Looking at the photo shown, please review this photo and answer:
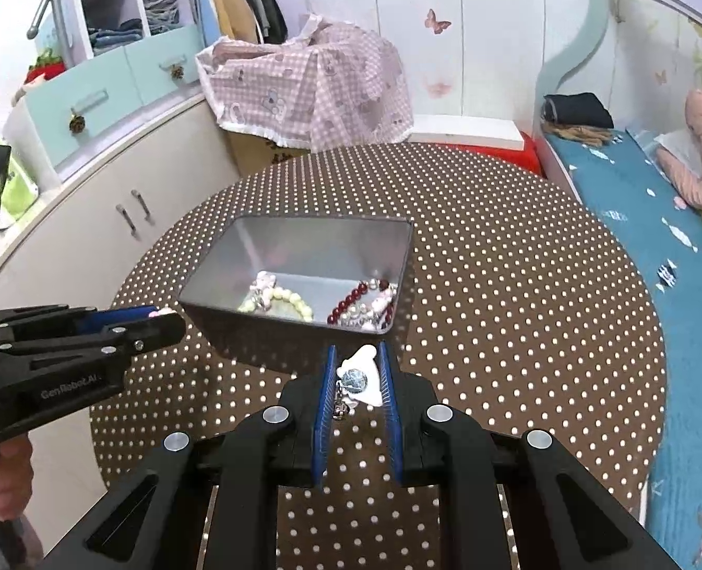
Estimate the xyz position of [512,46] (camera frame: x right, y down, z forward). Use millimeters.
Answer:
(766, -1125, 1072)

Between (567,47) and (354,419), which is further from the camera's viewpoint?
(567,47)

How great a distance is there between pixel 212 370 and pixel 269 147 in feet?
3.343

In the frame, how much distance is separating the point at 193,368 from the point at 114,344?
0.130m

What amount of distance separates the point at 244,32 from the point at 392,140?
80.6cm

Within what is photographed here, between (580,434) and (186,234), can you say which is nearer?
(580,434)

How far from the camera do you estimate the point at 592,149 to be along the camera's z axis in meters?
0.994

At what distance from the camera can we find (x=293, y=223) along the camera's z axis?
0.243 m

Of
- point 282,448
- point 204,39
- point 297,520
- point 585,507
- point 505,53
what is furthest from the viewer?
point 505,53

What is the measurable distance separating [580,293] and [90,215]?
3.196ft

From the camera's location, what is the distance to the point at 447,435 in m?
0.066

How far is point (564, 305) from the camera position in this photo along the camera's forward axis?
0.224 metres

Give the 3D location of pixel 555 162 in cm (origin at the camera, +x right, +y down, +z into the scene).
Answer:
(82.5, -48.9, 104.7)

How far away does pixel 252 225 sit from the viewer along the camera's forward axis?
254 millimetres

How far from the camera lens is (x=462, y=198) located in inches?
13.55

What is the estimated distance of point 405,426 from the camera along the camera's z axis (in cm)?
7.3

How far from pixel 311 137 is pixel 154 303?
76.1cm

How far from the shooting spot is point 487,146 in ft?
4.027

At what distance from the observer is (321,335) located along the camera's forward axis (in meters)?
0.169

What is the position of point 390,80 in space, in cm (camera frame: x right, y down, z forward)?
(16.9, -88.1, 118.4)

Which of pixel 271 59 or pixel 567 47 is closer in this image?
pixel 271 59

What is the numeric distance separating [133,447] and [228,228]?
0.644 ft

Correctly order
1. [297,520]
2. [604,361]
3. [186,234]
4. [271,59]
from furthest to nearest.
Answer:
[271,59]
[186,234]
[604,361]
[297,520]
